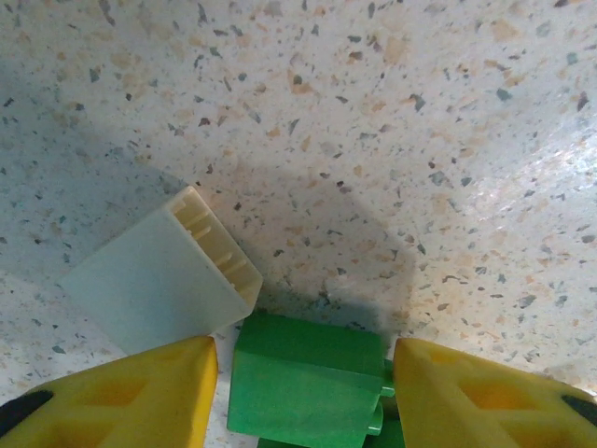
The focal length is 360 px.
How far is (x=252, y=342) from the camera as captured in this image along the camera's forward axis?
9.4 centimetres

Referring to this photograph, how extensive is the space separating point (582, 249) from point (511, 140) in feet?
0.109

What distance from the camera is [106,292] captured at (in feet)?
0.285

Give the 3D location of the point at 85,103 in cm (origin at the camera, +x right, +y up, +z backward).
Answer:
(-5.0, 2.8, -8.4)

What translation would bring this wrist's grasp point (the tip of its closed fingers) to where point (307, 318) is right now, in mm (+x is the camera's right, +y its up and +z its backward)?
(1, 7, -10)

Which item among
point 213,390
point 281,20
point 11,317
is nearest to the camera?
point 281,20

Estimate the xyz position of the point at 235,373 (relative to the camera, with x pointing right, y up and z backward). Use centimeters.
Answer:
(-1.6, -3.9, -9.4)

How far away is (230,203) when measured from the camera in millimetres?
91

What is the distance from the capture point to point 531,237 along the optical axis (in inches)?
3.37

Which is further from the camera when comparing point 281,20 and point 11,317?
point 11,317

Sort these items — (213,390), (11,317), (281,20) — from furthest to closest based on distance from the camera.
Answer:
(11,317) > (213,390) > (281,20)

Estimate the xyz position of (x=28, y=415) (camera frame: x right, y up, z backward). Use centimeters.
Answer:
(-4.3, -3.0, -5.7)

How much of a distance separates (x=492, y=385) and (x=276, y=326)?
0.053 meters

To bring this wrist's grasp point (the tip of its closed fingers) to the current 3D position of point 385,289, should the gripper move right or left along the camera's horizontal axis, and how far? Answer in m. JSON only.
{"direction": "right", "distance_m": 0.022}

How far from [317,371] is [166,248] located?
1.90 inches

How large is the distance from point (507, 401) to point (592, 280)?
0.043 meters

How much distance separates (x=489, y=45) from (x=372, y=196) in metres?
0.038

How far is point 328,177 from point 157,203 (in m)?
0.044

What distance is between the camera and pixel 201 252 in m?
0.080

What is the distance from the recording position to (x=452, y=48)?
7.1 centimetres

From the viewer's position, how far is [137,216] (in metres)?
0.095

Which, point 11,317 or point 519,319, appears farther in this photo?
point 11,317

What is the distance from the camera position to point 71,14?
0.077 m

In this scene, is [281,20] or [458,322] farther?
[458,322]

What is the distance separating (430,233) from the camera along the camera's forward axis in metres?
0.088

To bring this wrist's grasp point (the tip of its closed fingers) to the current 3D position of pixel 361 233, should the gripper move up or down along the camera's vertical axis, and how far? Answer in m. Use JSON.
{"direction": "up", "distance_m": 0.032}

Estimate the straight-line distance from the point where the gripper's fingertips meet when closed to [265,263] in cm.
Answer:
2.6
